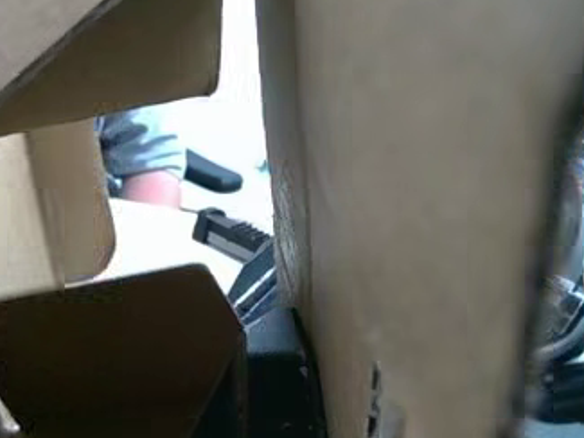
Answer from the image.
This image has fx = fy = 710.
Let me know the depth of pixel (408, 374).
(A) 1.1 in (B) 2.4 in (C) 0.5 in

B

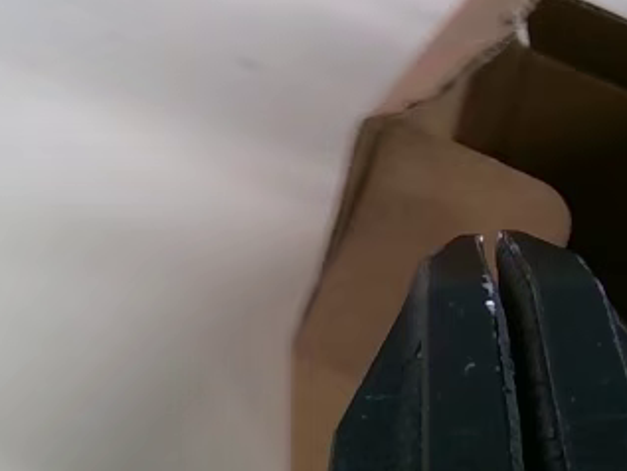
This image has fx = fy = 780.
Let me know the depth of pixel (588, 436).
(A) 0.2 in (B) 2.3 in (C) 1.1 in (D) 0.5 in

B

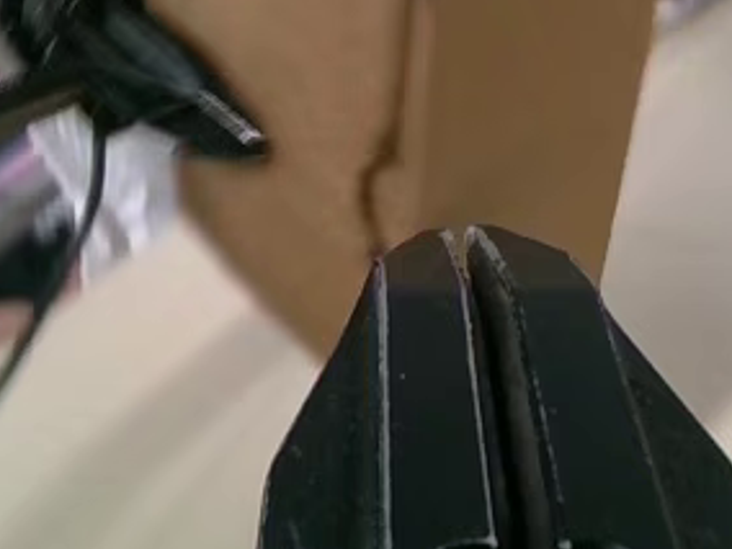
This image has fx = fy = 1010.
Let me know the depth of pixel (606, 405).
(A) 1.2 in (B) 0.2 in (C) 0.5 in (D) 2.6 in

D

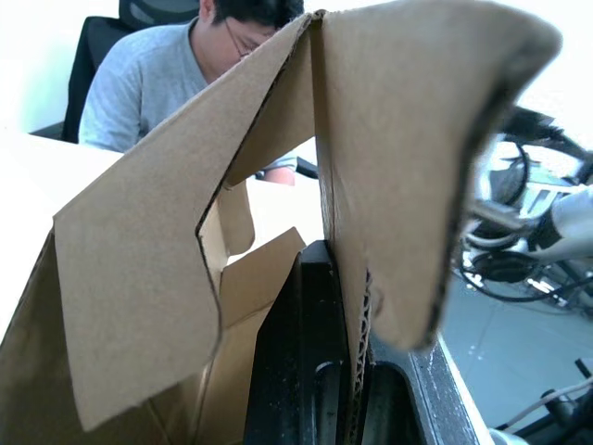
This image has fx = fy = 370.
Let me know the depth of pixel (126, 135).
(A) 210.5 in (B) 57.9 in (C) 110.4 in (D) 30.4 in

D

